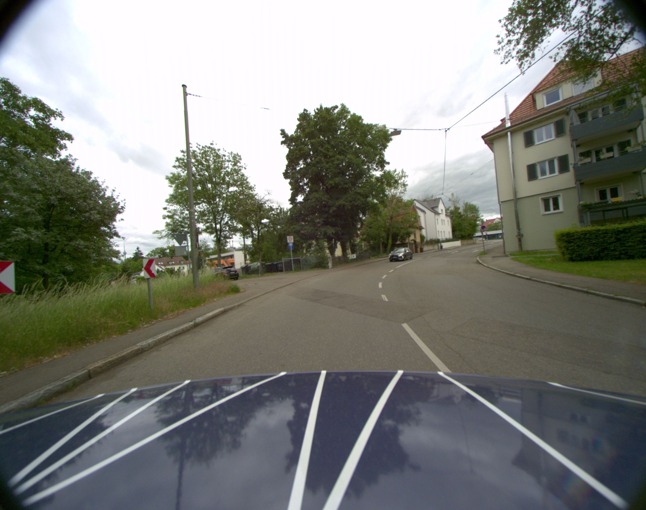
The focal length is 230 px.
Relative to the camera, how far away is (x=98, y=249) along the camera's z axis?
1099 centimetres

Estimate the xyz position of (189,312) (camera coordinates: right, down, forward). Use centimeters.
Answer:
(-410, 167, 689)

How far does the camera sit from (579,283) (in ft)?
27.0

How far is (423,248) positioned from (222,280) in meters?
39.7

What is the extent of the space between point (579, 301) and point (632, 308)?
42.6 inches

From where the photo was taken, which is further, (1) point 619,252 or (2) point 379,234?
(2) point 379,234

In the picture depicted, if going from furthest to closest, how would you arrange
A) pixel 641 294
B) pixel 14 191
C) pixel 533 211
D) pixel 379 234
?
1. pixel 379 234
2. pixel 533 211
3. pixel 14 191
4. pixel 641 294

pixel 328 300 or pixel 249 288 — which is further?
pixel 249 288

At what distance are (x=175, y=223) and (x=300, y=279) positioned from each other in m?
27.1

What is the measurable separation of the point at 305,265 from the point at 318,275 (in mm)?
6952

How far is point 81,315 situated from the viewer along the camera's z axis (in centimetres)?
485

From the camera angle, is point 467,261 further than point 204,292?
Yes

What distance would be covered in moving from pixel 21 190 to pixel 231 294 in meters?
8.76

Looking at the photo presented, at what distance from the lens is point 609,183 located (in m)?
16.4

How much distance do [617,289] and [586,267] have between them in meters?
5.03

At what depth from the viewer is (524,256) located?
1831 centimetres

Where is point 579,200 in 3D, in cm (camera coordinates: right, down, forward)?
(1832, -407, 1627)

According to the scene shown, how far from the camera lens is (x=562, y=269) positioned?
10743mm

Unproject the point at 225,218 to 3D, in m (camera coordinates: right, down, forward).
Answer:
(-13.96, -5.50, 32.09)

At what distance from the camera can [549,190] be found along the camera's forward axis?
18551 millimetres

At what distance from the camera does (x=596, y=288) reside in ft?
24.1

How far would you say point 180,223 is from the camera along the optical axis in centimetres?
3098

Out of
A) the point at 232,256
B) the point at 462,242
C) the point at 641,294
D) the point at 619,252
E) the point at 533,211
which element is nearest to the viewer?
the point at 641,294
